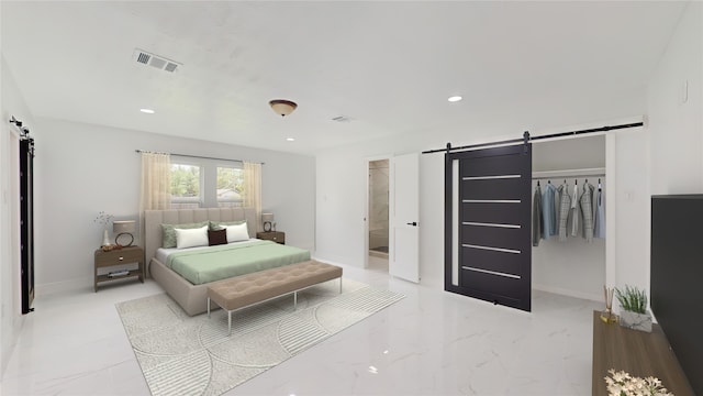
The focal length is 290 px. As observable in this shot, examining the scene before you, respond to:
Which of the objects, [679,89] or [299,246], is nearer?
[679,89]

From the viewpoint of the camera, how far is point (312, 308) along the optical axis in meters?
3.46

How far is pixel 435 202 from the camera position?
4.33 m

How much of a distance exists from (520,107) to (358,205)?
3070 mm

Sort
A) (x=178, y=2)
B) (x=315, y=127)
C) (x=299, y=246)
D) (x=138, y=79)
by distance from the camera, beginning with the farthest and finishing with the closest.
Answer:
(x=299, y=246) → (x=315, y=127) → (x=138, y=79) → (x=178, y=2)

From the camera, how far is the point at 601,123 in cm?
301

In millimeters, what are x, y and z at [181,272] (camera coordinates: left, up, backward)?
(2122, -927, -3590)

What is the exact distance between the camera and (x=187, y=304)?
124 inches

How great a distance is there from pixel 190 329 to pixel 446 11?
347 cm

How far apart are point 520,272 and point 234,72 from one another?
3.76 metres

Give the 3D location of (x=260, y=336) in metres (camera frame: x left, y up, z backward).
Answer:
(0.88, -1.33, -2.77)

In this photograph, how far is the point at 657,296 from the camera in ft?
5.65

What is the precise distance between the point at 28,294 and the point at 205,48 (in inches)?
137

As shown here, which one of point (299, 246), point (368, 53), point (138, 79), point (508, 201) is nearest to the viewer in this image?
point (368, 53)

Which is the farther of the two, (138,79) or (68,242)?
(68,242)

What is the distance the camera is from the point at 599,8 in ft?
5.40

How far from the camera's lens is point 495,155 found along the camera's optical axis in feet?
12.0

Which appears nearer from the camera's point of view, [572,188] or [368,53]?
[368,53]

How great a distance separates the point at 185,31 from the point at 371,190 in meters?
5.77

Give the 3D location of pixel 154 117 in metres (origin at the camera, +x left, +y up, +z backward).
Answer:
(2.64, 1.08, -3.84)

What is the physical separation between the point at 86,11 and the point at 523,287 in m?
4.55

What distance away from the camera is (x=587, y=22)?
1.78 meters

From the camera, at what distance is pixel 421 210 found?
14.8 ft
